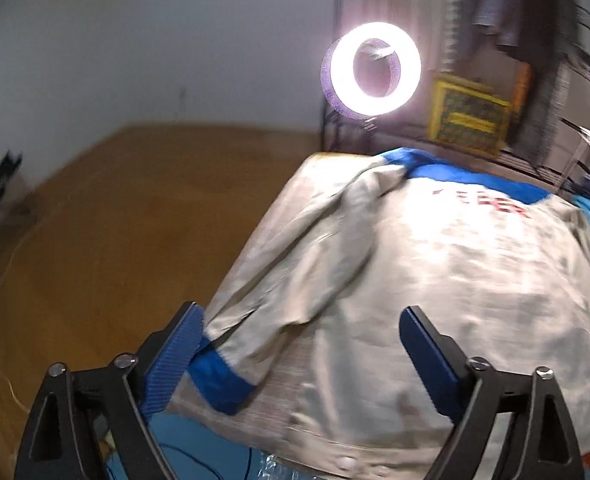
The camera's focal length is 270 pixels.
Measured from the camera, the closer of the spot at pixel (494, 234) and the spot at pixel (418, 392) is the spot at pixel (418, 392).
The distance between the lens and the spot at pixel (199, 72) is 156.4 cm.
Weighing the spot at pixel (270, 50) against the spot at pixel (403, 252) for camera distance, the nearer is the spot at pixel (403, 252).
From the lens, the spot at pixel (167, 138) is about 174.2 cm away.
The distance between the lens and the spot at pixel (427, 155) is 63.9 cm.
The direct distance between the spot at pixel (427, 155) and the spot at pixel (403, 252) works out to 39.5 cm.
